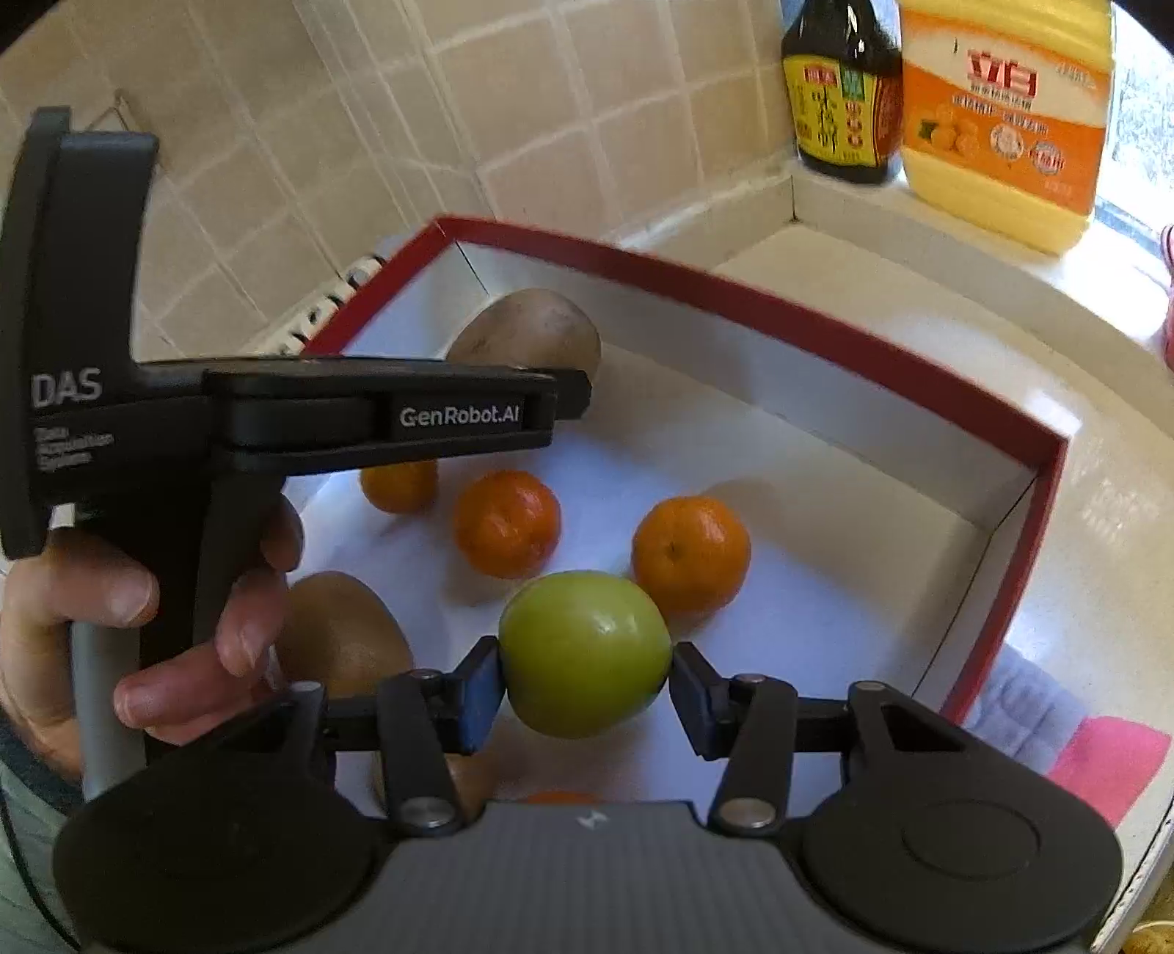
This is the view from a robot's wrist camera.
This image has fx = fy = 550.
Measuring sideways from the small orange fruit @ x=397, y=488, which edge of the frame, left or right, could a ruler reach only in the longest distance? Right.
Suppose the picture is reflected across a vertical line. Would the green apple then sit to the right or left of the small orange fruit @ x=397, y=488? Left.
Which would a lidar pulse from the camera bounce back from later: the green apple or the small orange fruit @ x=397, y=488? The small orange fruit.
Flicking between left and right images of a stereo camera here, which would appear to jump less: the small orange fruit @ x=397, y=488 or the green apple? The small orange fruit.
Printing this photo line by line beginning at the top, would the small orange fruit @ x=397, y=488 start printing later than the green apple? No.
